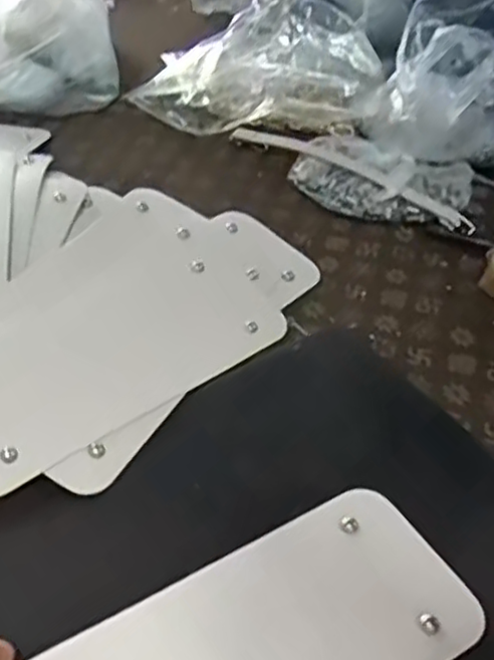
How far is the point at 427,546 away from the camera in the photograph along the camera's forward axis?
1.566ft

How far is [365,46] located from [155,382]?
0.490 metres

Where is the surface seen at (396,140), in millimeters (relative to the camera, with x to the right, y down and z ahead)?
(157, -200, 759)

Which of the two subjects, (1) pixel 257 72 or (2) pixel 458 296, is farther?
(1) pixel 257 72

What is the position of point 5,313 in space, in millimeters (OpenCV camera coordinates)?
(-195, -13, 570)

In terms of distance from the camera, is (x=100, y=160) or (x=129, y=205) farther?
(x=100, y=160)

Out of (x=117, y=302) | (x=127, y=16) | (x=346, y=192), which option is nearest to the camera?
(x=117, y=302)

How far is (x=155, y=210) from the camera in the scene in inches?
26.80

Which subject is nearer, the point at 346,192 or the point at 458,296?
the point at 458,296

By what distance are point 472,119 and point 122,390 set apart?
49.6 centimetres

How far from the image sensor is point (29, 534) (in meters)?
0.477

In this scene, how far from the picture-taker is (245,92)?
83.9 cm

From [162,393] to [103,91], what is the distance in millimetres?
516

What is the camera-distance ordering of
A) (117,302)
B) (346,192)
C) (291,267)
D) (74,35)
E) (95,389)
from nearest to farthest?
1. (95,389)
2. (117,302)
3. (291,267)
4. (346,192)
5. (74,35)

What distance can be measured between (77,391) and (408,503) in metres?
0.254

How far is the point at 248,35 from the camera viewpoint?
0.875 metres

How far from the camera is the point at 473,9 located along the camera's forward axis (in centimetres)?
66.8

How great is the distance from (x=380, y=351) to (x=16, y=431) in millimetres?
304

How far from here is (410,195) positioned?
2.407 feet

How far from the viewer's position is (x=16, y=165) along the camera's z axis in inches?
27.90

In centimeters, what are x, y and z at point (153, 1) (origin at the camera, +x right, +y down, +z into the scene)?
(-14.4, -50.5, 108.9)

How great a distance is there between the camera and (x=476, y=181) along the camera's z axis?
0.783 m

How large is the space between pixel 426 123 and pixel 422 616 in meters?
0.463
